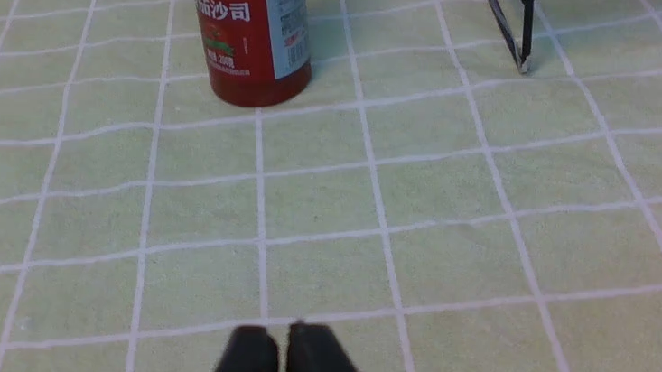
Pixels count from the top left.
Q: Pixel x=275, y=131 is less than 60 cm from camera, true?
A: yes
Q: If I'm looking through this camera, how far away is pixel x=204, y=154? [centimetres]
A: about 36.2 cm
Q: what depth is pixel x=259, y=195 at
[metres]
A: about 0.340 m
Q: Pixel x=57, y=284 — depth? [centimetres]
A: about 31.0 cm
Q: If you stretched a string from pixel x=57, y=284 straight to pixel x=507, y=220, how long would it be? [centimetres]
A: about 17.6 cm
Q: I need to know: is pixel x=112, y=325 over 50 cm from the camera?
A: no
